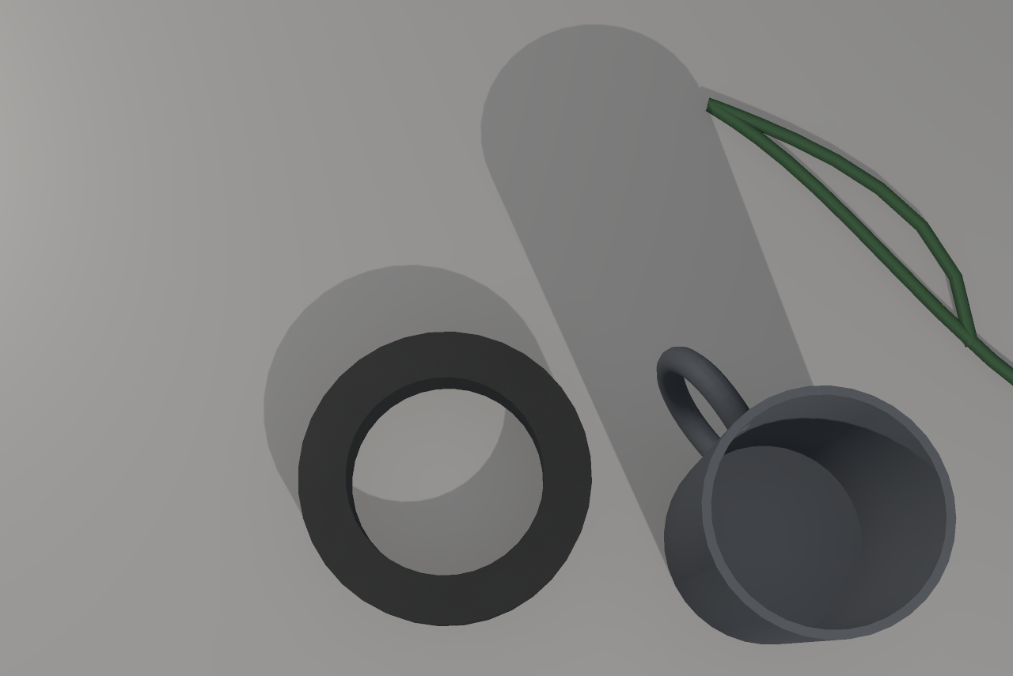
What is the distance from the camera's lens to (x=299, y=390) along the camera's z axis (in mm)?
575

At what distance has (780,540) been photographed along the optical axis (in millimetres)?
557

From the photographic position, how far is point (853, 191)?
23.34 inches

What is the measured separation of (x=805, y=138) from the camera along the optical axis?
0.593 metres

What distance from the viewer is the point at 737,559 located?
555 millimetres

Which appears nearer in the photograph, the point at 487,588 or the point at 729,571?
the point at 729,571

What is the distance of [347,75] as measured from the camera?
23.83 inches

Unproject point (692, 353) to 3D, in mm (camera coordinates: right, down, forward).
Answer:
(64, 5, 485)

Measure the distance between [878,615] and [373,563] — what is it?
0.187m

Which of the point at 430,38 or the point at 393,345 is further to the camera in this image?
the point at 430,38

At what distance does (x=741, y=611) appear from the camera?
0.461 meters

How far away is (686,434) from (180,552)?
204 millimetres

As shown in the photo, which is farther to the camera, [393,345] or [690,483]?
[393,345]

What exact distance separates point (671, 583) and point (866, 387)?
0.369 feet

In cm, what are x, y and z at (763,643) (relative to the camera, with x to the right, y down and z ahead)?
(9.7, 11.6, 53.8)

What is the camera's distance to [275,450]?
1.868ft

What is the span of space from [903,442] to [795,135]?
173 millimetres
